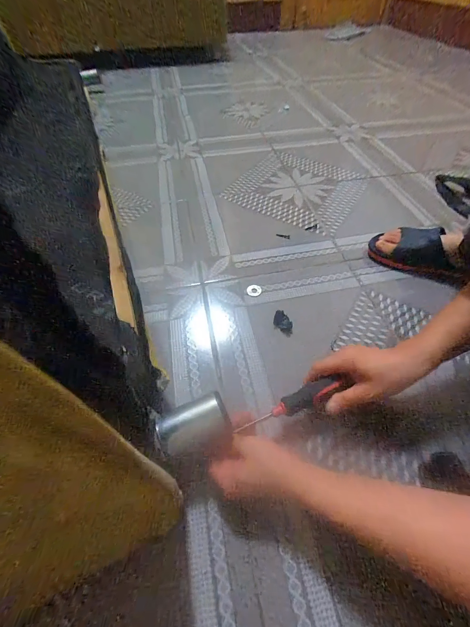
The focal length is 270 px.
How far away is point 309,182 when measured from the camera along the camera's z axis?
74.1 centimetres

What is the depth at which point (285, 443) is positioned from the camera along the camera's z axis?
14.10 inches

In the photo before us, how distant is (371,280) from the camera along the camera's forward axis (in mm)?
515

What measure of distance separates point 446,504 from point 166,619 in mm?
290

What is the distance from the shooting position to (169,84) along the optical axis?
1.064 m

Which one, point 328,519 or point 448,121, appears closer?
point 328,519

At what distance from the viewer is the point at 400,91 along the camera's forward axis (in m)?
1.120

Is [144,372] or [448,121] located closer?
[144,372]

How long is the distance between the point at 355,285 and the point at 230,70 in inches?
64.38

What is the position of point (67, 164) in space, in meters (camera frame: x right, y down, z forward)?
(-0.337, -0.300, 0.534)

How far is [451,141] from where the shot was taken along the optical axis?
3.134 feet

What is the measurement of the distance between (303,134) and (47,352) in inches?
39.95

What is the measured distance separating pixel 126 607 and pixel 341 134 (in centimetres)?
117.0

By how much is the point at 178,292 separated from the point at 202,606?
422 millimetres

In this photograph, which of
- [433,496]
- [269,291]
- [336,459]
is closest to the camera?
[433,496]

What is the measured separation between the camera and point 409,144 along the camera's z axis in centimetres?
92.1

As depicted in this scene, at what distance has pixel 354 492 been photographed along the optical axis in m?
0.254

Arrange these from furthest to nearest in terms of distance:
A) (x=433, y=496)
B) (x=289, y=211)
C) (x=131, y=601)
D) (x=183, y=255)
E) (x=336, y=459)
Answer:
(x=289, y=211), (x=183, y=255), (x=336, y=459), (x=131, y=601), (x=433, y=496)

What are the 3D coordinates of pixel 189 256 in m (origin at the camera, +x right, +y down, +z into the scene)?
(-0.097, -0.122, 0.566)

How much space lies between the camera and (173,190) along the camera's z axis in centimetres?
69.4

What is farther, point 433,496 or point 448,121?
point 448,121

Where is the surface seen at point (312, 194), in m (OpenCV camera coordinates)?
(0.203, -0.313, 0.698)

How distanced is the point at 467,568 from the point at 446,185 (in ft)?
2.632
